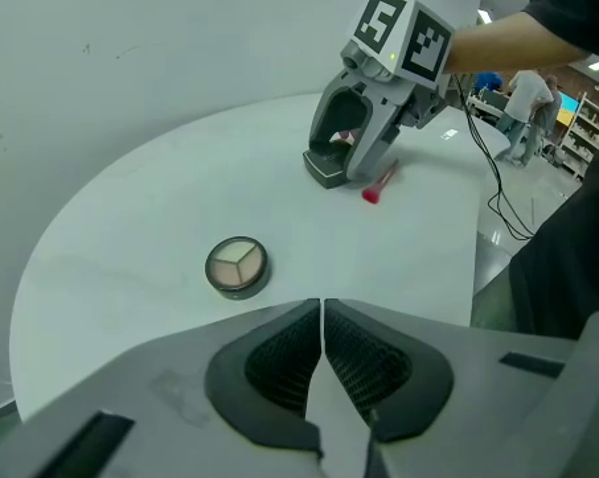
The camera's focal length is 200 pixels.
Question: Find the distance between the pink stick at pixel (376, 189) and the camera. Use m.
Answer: 0.220 m

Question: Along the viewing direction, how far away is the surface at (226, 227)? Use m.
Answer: 0.197 m

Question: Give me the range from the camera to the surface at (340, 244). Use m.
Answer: 0.182 m

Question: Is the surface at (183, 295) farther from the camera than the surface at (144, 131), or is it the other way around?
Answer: The surface at (144, 131)

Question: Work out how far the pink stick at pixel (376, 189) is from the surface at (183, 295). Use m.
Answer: 0.224 m

